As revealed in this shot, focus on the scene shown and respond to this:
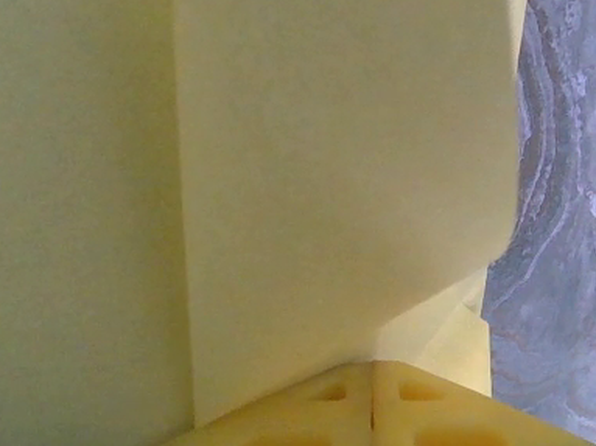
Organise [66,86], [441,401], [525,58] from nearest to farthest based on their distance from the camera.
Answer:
[66,86]
[441,401]
[525,58]

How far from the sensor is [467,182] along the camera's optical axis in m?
0.092

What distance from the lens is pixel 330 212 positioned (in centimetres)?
7.6

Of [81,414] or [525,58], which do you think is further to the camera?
[525,58]

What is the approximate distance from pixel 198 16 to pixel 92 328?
3.3cm

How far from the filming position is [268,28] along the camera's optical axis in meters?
0.062

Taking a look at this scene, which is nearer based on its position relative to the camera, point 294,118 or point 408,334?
point 294,118

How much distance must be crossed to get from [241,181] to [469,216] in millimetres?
43

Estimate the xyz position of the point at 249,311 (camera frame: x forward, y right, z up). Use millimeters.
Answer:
(74, -5, -10)

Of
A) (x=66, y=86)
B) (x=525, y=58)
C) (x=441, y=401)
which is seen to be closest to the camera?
(x=66, y=86)

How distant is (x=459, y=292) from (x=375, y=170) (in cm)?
3.6

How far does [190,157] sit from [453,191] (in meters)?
0.043

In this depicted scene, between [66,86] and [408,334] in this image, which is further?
[408,334]

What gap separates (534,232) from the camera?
0.120m

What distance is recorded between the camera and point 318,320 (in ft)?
0.266

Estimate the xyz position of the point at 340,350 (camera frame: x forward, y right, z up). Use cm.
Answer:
(8.6, 0.6, -1.7)

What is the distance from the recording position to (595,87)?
0.120m

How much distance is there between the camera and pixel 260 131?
0.066m

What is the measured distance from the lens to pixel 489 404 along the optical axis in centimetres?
7.5

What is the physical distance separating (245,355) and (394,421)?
0.063 feet

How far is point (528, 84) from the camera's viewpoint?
103 millimetres

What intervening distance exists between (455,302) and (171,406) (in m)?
0.051

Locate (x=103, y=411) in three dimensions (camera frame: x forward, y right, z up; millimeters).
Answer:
(68, -20, -19)
